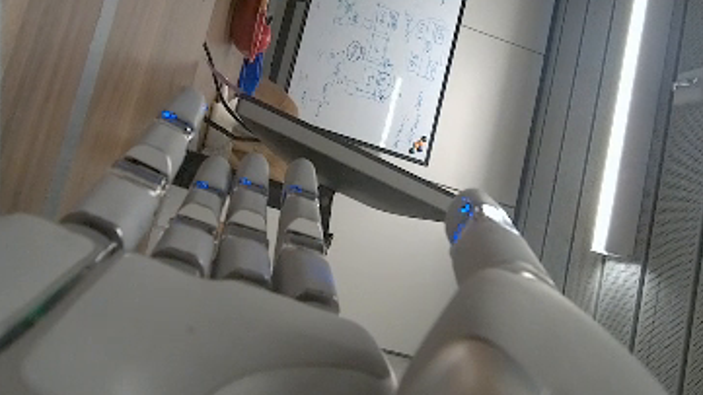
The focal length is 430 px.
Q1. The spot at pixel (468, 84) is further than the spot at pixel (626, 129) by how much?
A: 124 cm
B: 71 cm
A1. B

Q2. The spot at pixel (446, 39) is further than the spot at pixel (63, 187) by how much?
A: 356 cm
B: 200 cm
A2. B

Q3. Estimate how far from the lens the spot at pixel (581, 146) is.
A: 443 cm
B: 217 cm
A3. B

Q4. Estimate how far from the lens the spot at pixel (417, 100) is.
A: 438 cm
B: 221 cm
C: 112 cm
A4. B

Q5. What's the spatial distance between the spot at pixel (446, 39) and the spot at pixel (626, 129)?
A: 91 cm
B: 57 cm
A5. A

